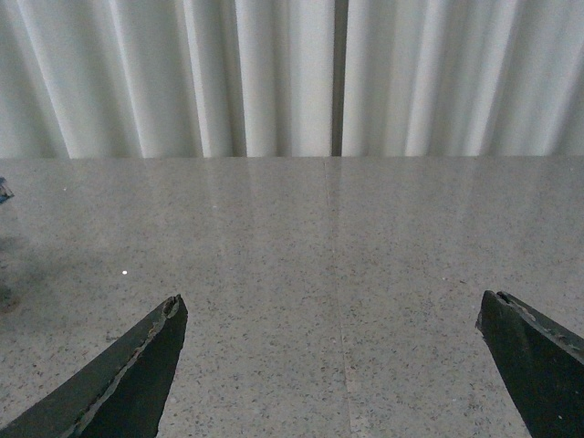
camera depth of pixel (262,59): 60.3cm
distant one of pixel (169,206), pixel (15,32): pixel (15,32)
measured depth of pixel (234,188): 55.8cm
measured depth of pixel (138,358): 7.4cm
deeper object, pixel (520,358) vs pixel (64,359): pixel (64,359)
